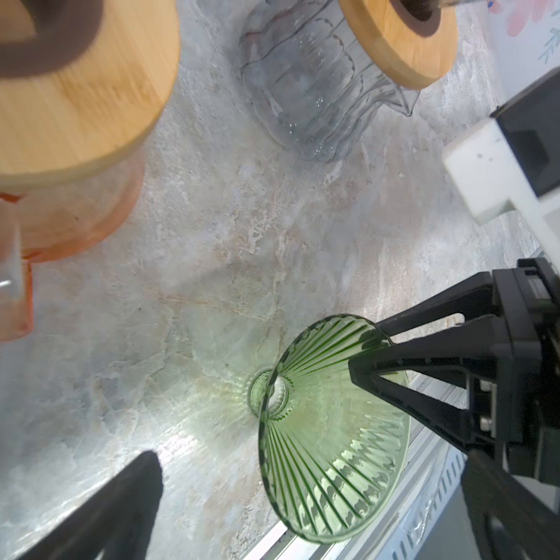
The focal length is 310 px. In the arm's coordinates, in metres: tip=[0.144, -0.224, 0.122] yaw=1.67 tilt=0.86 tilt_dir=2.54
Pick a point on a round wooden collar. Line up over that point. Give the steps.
Round wooden collar: at (411, 47)
Where the gripper would land: (194, 405)
Gap right in the picture ≈ 0.066 m
Gap up in the picture ≈ 0.174 m
Picture right, in the arm's axes = (cos(yaw), sin(yaw)) = (cos(1.67), sin(1.67)) = (-0.099, 0.995)
Picture up, in the arm's axes = (-sin(yaw), cos(yaw)) = (-0.995, -0.099)
Move = gap right * picture right + gap up * picture up = 0.066 * (-0.099, 0.995) + 0.174 * (-0.995, -0.099) = (-0.180, 0.048) m
New position = tip + move = (0.144, -0.224) + (-0.180, 0.048) = (-0.036, -0.176) m
Distance to move = sqrt((-0.180)^2 + 0.048^2) = 0.186 m
Already lined up (within 0.02 m)? 0.186 >= 0.02, so no
